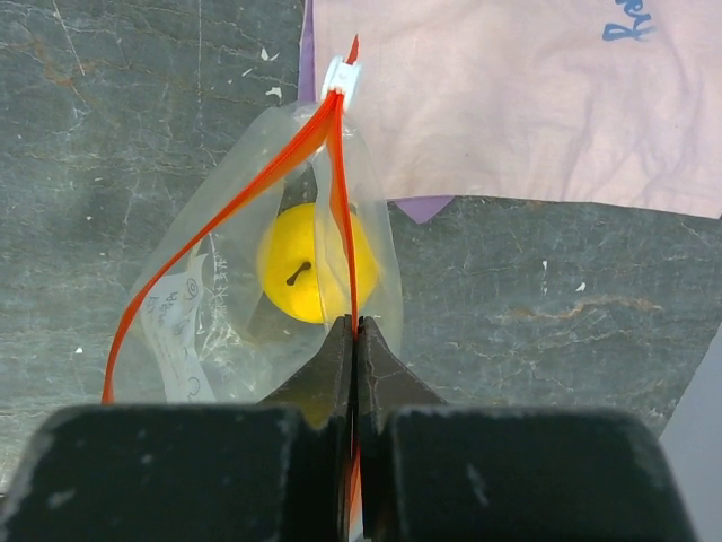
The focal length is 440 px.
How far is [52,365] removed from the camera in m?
0.312

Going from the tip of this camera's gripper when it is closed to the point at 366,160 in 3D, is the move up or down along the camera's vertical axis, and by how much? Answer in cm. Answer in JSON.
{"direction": "up", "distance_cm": 10.0}

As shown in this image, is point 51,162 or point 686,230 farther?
point 686,230

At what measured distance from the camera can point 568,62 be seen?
33.4 centimetres

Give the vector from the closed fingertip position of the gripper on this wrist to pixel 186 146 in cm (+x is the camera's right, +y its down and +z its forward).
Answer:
(-11.9, -10.4, 15.4)

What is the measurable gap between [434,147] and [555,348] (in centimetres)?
22.3

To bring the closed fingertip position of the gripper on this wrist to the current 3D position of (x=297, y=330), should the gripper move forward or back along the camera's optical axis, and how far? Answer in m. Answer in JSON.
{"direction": "forward", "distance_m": 0.193}

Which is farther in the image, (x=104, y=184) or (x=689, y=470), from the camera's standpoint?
(x=689, y=470)

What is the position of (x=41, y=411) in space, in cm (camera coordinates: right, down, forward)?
(-23.3, 10.1, 31.7)

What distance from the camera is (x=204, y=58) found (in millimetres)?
294

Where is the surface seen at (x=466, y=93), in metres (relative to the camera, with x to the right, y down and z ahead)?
(0.080, -0.135, 0.330)

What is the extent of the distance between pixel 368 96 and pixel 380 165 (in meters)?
0.050

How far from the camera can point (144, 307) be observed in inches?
12.52

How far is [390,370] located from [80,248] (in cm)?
28.8

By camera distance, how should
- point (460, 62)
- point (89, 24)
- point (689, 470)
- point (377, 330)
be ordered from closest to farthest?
point (377, 330) → point (89, 24) → point (460, 62) → point (689, 470)

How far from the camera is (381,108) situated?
1.057 ft

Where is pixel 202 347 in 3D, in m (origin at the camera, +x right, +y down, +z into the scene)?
(-0.120, 0.057, 0.333)

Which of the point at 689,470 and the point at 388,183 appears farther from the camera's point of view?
the point at 689,470

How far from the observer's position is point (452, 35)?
31.4 centimetres

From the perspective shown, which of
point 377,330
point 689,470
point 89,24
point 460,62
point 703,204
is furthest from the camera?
point 689,470

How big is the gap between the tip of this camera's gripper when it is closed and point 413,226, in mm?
216

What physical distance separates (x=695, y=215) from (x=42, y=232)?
0.544 meters

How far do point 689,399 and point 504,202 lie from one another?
1.045 feet

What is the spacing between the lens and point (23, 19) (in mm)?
267

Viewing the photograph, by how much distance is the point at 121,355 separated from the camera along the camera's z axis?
322mm

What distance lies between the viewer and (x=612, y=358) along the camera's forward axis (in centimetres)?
43.0

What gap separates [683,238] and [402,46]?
0.327 m
